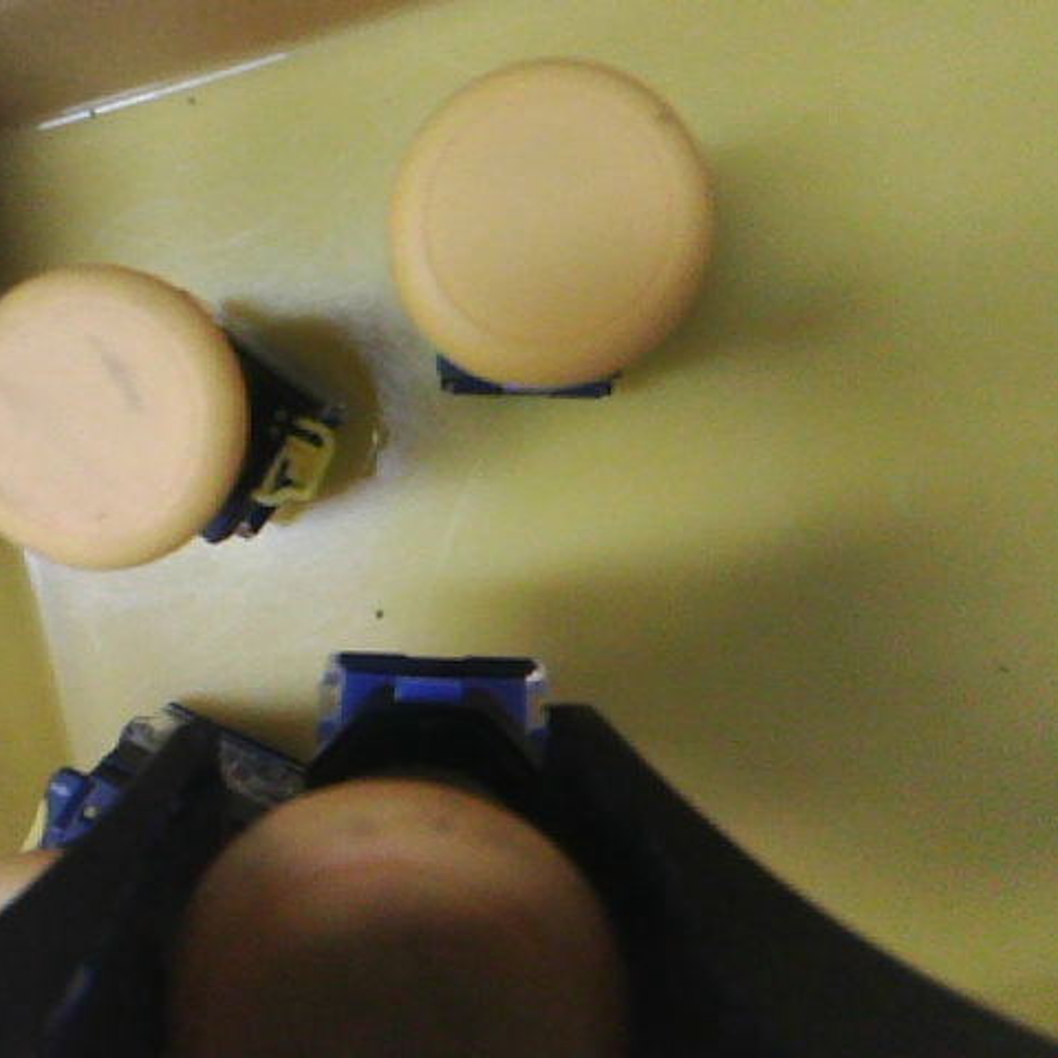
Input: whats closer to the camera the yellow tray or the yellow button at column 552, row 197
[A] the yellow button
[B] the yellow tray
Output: A
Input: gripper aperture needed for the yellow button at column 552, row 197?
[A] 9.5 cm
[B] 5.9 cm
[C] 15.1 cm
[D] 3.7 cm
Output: D
